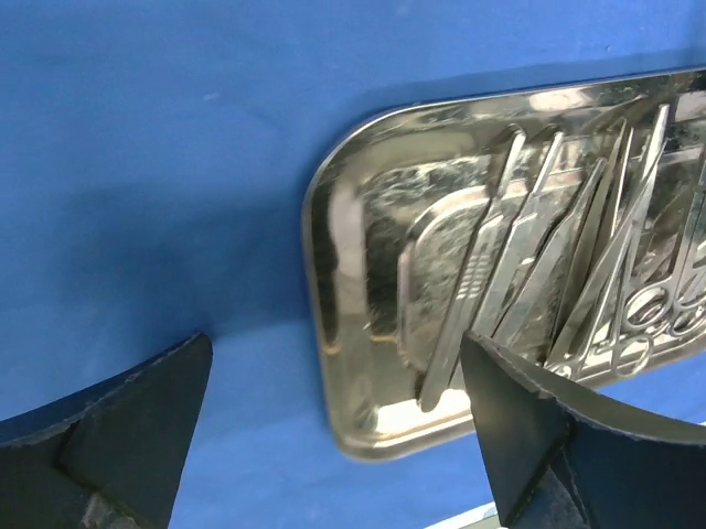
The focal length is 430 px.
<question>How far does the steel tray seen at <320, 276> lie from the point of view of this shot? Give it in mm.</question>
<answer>152 mm</answer>
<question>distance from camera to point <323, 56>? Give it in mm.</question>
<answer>120 mm</answer>
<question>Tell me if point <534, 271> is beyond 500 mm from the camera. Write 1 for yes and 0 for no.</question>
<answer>0</answer>
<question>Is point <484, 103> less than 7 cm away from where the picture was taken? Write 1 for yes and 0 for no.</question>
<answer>0</answer>
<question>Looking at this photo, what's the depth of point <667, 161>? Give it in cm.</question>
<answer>17.5 cm</answer>
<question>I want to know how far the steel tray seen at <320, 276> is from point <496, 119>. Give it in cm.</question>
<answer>8.0 cm</answer>
